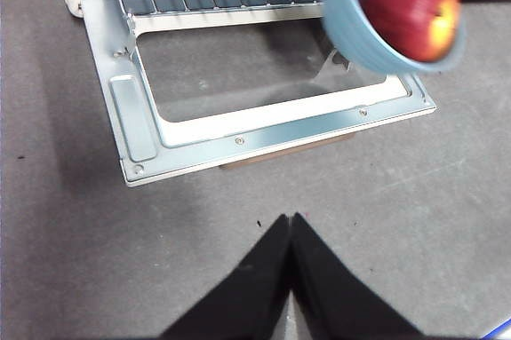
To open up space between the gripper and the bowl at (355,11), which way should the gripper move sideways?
Left

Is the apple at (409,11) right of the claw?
Yes

